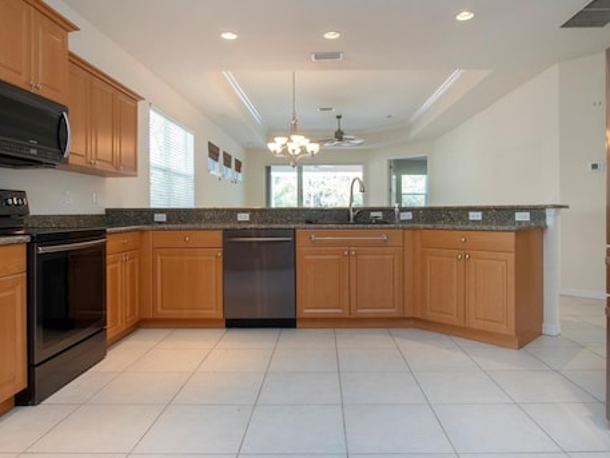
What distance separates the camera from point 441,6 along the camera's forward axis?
11.8ft

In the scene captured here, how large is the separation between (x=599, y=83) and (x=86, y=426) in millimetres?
5907

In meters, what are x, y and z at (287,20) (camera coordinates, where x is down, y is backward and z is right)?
(-1.72, -3.70, -0.15)

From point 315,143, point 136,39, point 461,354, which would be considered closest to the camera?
point 461,354

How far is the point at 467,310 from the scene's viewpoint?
3660 mm

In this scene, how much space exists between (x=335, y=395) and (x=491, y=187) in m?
5.79

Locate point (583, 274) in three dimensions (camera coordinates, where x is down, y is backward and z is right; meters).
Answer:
(0.52, -5.48, 3.18)

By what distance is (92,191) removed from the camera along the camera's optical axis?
3753 mm

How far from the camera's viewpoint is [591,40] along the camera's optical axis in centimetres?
472

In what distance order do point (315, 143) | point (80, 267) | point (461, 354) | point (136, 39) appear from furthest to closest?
point (315, 143) → point (136, 39) → point (461, 354) → point (80, 267)

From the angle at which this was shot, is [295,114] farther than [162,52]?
Yes

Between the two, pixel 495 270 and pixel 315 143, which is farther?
pixel 315 143

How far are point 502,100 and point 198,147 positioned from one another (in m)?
4.61

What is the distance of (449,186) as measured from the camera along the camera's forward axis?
9395 millimetres

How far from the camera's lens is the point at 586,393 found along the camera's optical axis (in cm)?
265

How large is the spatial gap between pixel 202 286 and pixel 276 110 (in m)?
5.45

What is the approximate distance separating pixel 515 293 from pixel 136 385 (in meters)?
2.71

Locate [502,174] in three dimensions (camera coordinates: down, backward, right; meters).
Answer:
(-0.81, -6.95, 2.89)

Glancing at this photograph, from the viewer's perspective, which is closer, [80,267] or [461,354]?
[80,267]

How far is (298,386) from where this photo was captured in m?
2.62

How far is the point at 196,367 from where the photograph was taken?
2916 mm

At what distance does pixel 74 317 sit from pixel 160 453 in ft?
3.86

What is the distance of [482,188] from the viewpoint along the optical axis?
775 cm
